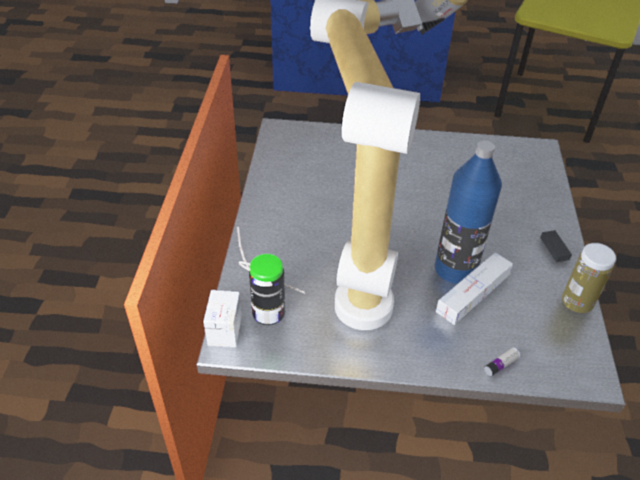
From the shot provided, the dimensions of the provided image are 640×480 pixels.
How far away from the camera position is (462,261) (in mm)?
1292

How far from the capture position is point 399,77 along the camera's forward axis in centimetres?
288.3

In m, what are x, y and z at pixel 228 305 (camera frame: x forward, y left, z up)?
(1.196, 0.164, -0.117)

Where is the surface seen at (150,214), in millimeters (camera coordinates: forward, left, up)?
(2414, 612, 92)

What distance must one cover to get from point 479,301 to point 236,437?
846 mm

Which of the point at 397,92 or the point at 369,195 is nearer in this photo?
the point at 397,92

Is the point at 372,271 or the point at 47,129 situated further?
the point at 47,129

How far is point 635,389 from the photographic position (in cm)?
194.1

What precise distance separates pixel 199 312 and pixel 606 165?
187.9cm

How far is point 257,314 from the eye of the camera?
123.5cm

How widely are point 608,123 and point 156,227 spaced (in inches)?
91.30

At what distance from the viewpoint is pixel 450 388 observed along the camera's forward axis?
117.1 centimetres

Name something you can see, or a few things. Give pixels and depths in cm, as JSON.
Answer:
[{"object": "jar", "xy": [588, 277], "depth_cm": 121.9}]

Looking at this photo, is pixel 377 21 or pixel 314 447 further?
pixel 314 447

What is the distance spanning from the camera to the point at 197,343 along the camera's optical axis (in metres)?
1.53

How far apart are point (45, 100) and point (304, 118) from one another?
1.13m

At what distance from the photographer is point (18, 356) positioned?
1.98 meters

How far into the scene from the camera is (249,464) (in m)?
1.76
